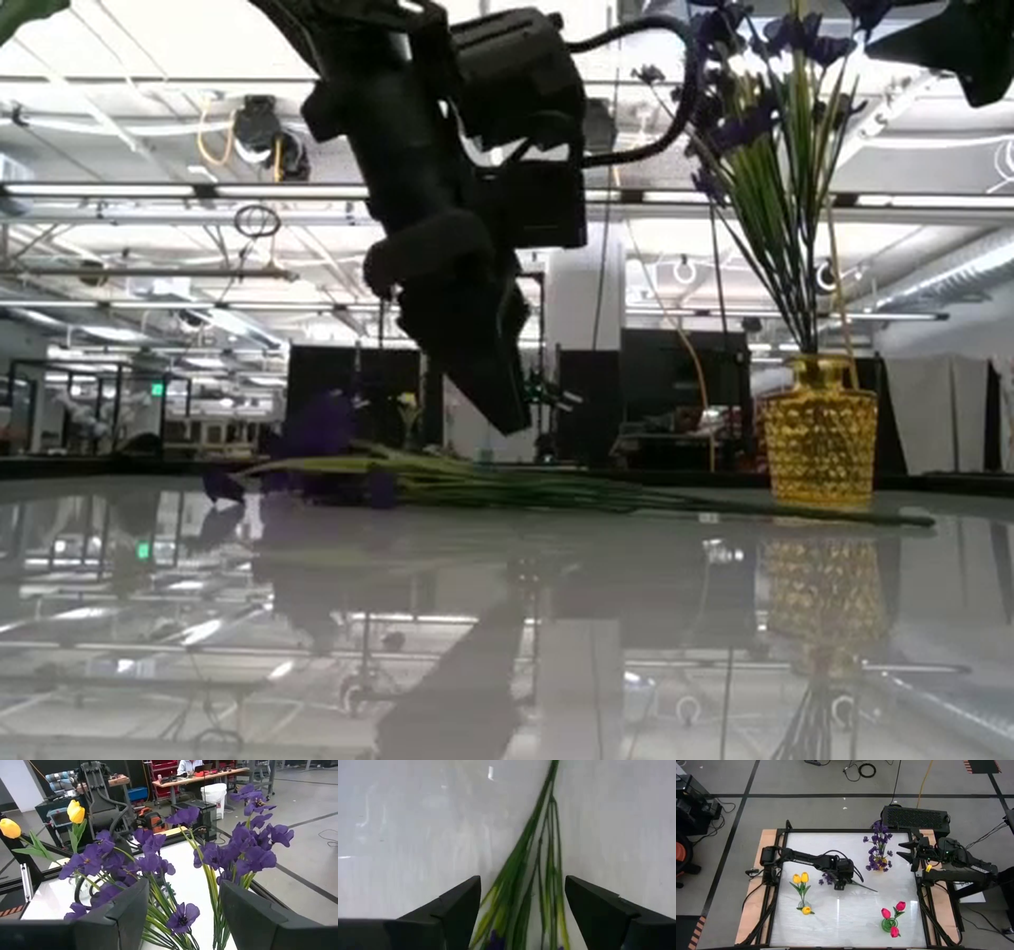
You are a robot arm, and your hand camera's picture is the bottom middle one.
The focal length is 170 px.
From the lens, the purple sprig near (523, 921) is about 0.142 m away.
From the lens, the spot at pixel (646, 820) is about 0.146 m away.
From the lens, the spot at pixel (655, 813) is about 0.146 m away.
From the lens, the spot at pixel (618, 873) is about 0.146 m away.
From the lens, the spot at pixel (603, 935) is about 0.071 m away.
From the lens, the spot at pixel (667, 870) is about 0.143 m away.
